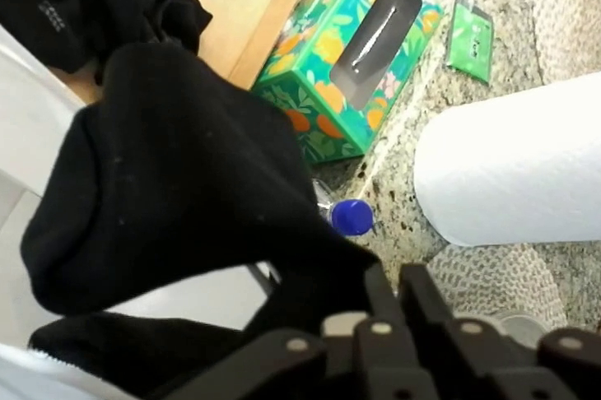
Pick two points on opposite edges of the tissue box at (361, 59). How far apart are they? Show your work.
True size ≈ 13.9 cm
Endpoints: (289, 19), (403, 83)
Size in the image = √((403 − 289)² + (83 − 19)²) = 131 px
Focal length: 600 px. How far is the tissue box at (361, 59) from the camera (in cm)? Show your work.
Distance from the camera = focal length × true size ÷ size in the image = 600 × 13.9 ÷ 131 = 63.7 cm
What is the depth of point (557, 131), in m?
0.512
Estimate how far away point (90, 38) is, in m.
0.507
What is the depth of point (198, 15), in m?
0.562
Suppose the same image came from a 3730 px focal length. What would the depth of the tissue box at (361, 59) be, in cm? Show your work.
Distance from the camera = focal length × true size ÷ size in the image = 3730 × 13.9 ÷ 131 = 395.8 cm
